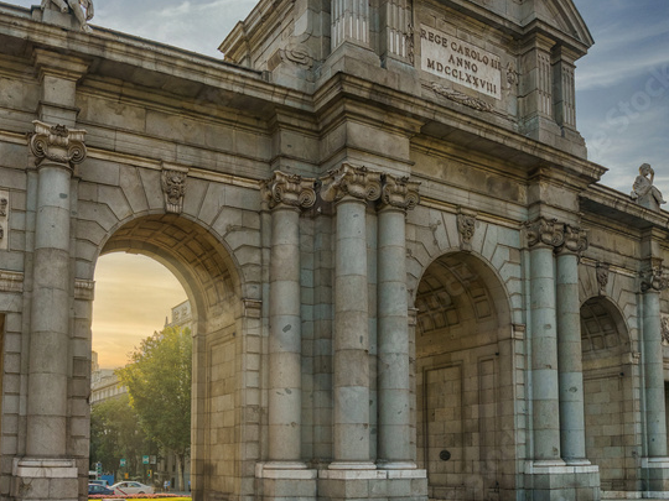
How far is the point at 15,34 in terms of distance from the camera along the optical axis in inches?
796

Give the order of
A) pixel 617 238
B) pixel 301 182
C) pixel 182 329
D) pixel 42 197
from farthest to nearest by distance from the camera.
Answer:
pixel 182 329 → pixel 617 238 → pixel 301 182 → pixel 42 197

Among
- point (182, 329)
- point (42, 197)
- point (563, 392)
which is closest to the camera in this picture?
point (42, 197)

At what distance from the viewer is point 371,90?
23.9 m

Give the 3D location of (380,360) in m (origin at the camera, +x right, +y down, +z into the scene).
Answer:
(1.17, 2.78, 24.48)

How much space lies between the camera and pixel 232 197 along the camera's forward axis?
2416 centimetres

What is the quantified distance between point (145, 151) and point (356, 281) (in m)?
6.08

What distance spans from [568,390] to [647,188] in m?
11.8

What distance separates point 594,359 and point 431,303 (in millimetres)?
9177

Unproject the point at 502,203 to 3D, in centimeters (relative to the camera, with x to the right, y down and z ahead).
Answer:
(511, -145, 2901)

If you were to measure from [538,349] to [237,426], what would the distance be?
32.4 ft

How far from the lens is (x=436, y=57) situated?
28.0 m

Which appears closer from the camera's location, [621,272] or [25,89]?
[25,89]

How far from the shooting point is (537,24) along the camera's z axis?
29.7 metres

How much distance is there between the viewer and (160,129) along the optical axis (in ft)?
75.7

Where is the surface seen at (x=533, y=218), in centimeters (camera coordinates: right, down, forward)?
(616, -102, 2962)

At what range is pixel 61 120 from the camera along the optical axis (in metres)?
21.1

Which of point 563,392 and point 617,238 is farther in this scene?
point 617,238

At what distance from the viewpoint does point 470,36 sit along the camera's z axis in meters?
29.1

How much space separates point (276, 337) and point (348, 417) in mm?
2602

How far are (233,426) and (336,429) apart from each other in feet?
9.37

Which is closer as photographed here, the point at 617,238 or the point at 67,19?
the point at 67,19

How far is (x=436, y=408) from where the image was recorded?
32.2 meters
